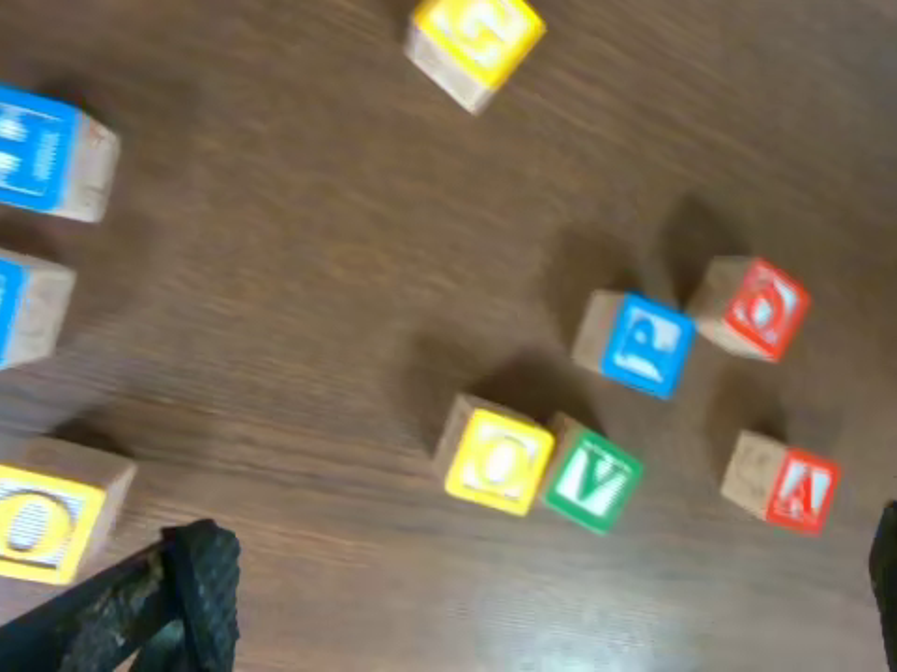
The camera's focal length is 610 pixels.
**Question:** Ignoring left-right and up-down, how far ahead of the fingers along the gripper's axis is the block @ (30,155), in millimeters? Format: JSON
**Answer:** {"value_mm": 96}

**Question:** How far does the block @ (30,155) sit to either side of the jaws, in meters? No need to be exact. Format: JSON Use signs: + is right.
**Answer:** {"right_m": -0.14}

